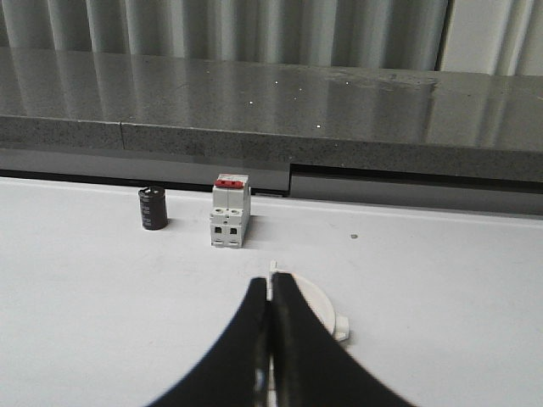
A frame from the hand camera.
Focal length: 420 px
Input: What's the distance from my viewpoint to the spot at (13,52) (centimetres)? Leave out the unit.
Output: 109.7
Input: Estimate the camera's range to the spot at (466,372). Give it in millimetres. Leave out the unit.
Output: 334
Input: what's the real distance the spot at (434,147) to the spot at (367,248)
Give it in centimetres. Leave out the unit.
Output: 16.4
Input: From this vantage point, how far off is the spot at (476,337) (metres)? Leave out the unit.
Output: 0.369
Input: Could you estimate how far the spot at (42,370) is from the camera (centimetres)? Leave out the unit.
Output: 32.2
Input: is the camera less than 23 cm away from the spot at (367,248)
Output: no
